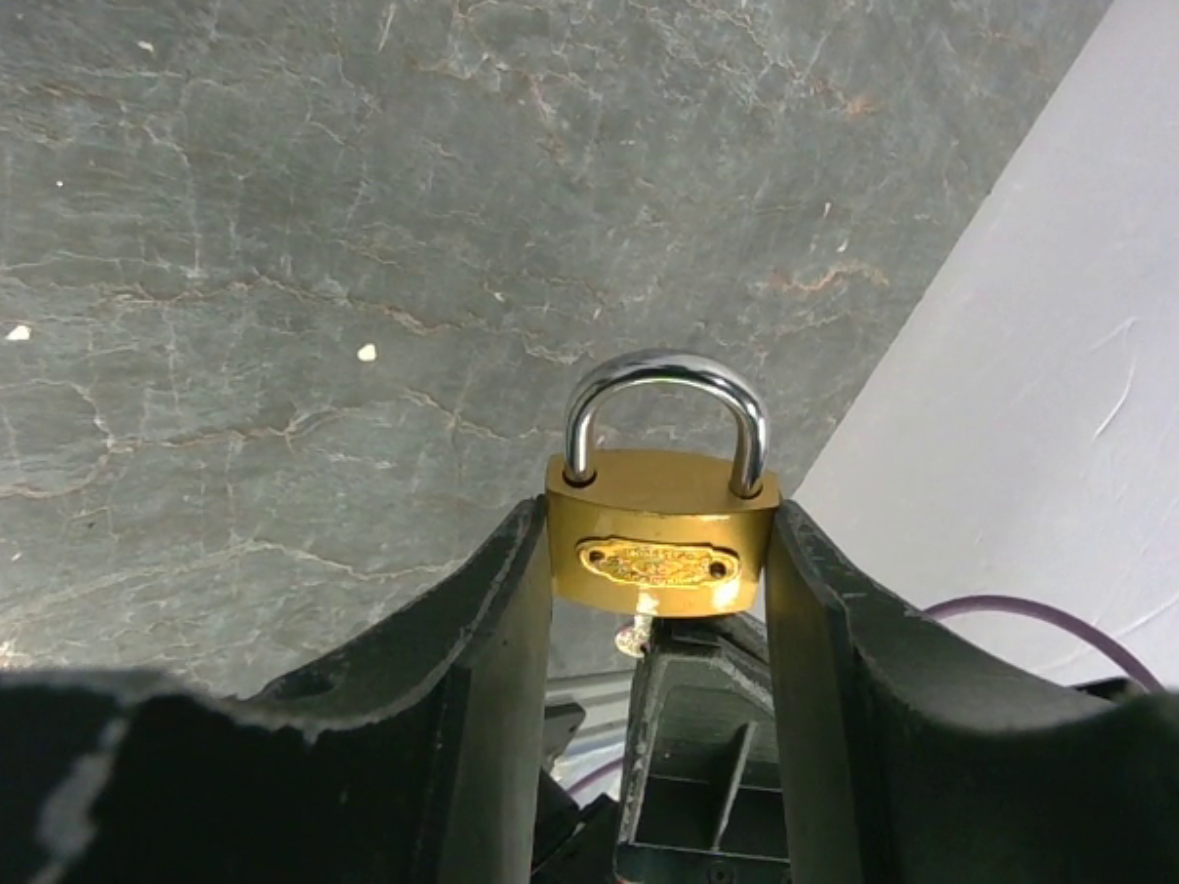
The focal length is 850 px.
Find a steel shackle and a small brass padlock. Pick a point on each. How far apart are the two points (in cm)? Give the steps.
Steel shackle: at (639, 367), depth ≈ 12.4 cm
Small brass padlock: at (656, 514), depth ≈ 13.9 cm
Offset in the image plane ≈ 2.3 cm
Depth offset = 13.9 − 12.4 = 1.5 cm
Distance = √(offset in the image plane² + depth offset²) = √(2.3² + 1.5²) = 2.7 cm
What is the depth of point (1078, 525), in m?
0.644
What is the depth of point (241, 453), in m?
0.262
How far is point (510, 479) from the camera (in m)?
0.379
